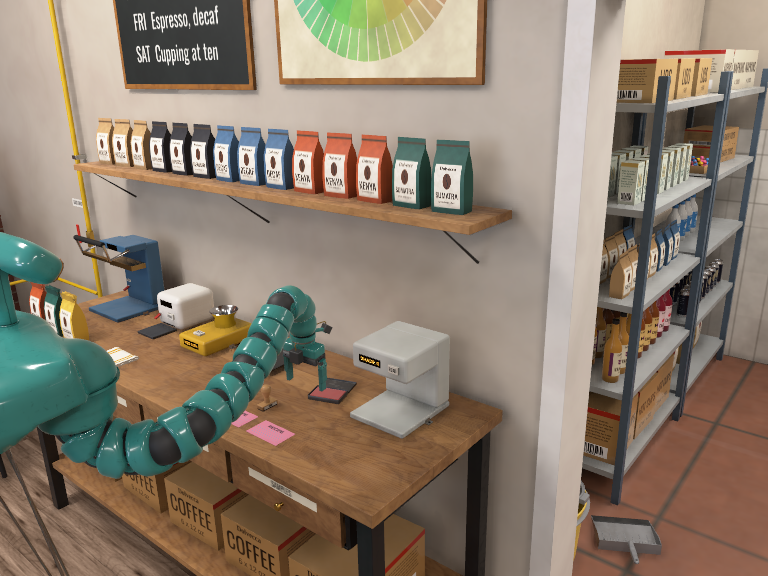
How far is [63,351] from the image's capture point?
1187 millimetres

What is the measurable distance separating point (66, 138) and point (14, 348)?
2.412 metres

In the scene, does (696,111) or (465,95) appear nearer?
(465,95)

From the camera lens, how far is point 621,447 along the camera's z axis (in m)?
2.847

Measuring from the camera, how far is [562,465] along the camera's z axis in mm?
1915

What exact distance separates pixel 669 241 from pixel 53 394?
285.7 cm

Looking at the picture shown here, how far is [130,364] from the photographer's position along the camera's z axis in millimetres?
2319

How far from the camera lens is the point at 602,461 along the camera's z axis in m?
3.005

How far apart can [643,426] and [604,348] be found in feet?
2.134

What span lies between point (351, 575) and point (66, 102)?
2497 millimetres

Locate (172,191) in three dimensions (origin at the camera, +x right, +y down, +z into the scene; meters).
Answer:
(-0.911, -0.415, 2.794)

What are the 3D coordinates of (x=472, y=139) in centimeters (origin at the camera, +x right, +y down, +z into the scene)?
(24.6, -41.3, 180.4)

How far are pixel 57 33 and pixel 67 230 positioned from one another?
1040mm

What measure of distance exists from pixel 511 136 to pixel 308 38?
774 mm

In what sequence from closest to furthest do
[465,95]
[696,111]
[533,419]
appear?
[465,95] → [533,419] → [696,111]

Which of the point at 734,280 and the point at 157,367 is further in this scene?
the point at 734,280

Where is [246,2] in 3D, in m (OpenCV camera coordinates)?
(-0.465, -0.965, 2.194)

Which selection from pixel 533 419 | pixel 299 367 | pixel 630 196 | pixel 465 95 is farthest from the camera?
pixel 630 196

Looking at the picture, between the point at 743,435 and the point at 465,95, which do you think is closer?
the point at 465,95

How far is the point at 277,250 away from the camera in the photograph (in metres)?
2.457

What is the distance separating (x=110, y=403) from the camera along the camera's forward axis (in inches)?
49.84

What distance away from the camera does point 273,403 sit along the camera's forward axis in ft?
6.581

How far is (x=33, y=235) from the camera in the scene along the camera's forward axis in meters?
3.819
